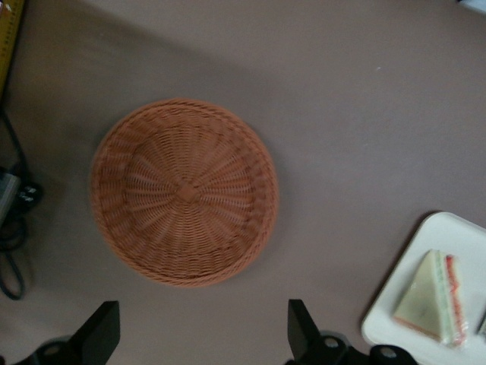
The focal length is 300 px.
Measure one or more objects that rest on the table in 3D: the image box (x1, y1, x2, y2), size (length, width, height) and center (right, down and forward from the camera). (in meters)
- round wicker basket: [91, 99, 278, 287]; [0.285, 0.281, 0.055]; [-0.092, 0.020, 0.476] m

